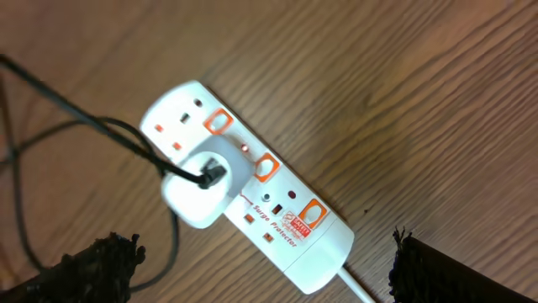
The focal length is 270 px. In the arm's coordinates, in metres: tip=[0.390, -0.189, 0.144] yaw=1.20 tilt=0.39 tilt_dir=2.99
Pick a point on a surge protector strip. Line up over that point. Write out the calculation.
Surge protector strip: at (284, 218)
Where the gripper would land: (281, 185)
Offset right in the image ≈ 0.004 m
Offset up in the image ≈ -0.026 m
Image right, in the arm's axes = (cos(yaw), sin(yaw)) = (cos(1.20), sin(1.20)) = (0.362, 0.932)
Image up, in the arm's axes = (-sin(yaw), cos(yaw)) = (-0.932, 0.362)
Move = offset right · image right + offset up · image up = 0.004 · (0.362, 0.932) + (-0.026) · (-0.932, 0.362) = (0.026, -0.006) m
Goal = tip + move = (0.390, -0.189) + (0.026, -0.006) = (0.416, -0.195) m
Distance to move = √(0.026² + (-0.006)²) = 0.027 m
Lined up already (within 0.02 m)? 0.027 ≥ 0.02, so no
